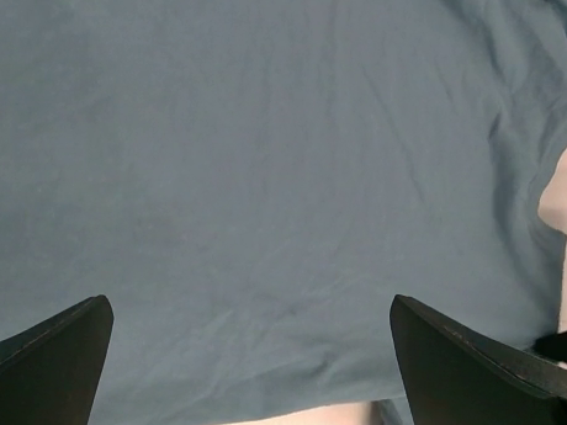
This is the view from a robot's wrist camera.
Camera-to-spot at pixel (127, 104) range, in centimetres?
=> 31.2
depth of the spot at pixel (398, 397)
Report lengths in centimetres.
=> 44.1
how far away is the spot at pixel (112, 254) from the camera in this shot
Report lengths in centimetres.
=> 30.9
So how much further back is the spot at pixel (476, 313) than the spot at pixel (333, 147), then, in centimetres?
=> 9.3
Need depth of the spot at pixel (192, 67) from the camera. Report lengths in centimetres.
=> 33.4
